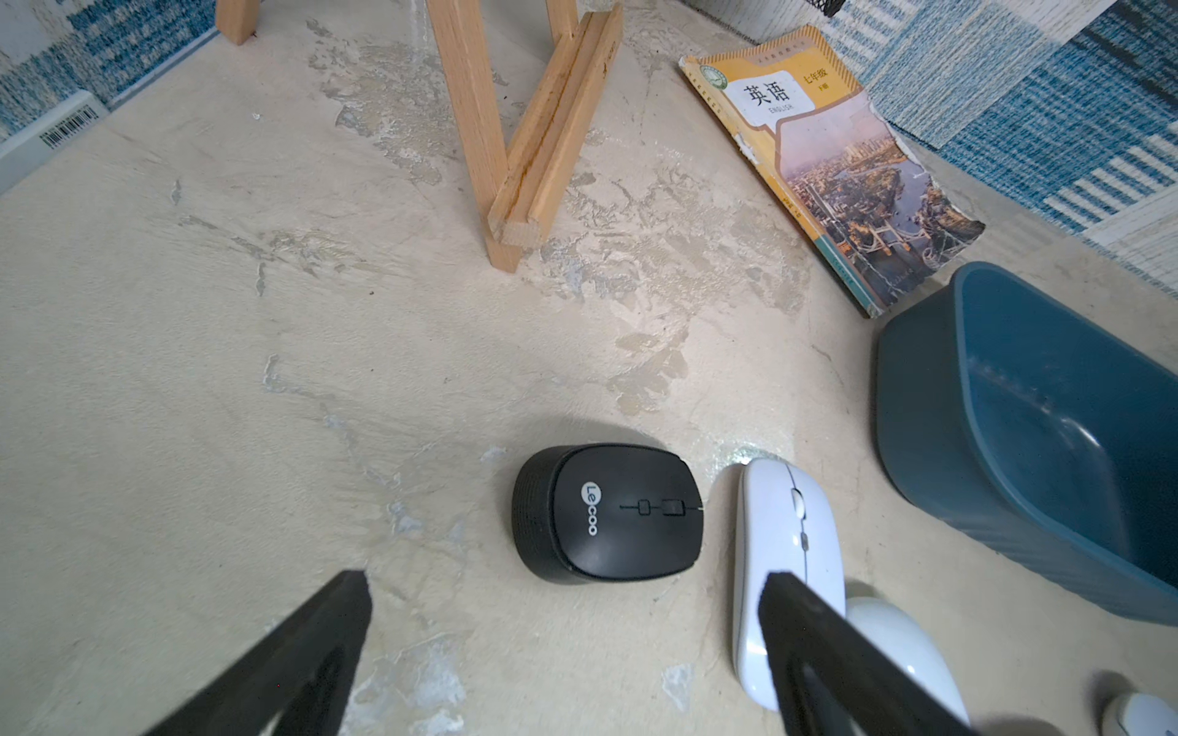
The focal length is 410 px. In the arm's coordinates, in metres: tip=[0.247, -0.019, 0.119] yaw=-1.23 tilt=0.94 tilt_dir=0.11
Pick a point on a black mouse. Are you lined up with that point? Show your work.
Black mouse: at (611, 514)
Going straight down, the gripper lands at: (500, 577)
Error right in the picture ≈ 0.041 m
Error up in the picture ≈ 0.024 m
Picture right, in the arm's axes = (cos(yaw), sin(yaw)) = (cos(-1.23), sin(-1.23)) = (0.334, -0.942)
Picture up, in the arm's axes = (-sin(yaw), cos(yaw)) = (0.942, 0.334)
Move = error right × picture right + error up × picture up = 0.041 × (0.334, -0.942) + 0.024 × (0.942, 0.334) = (0.036, -0.031) m
Goal = tip + move = (0.247, -0.019) + (0.036, -0.031) = (0.283, -0.050) m
Length of the move = √(0.036² + (-0.031)²) = 0.048 m
Lined up (within 0.02 m)? 0.048 ≥ 0.02, so no
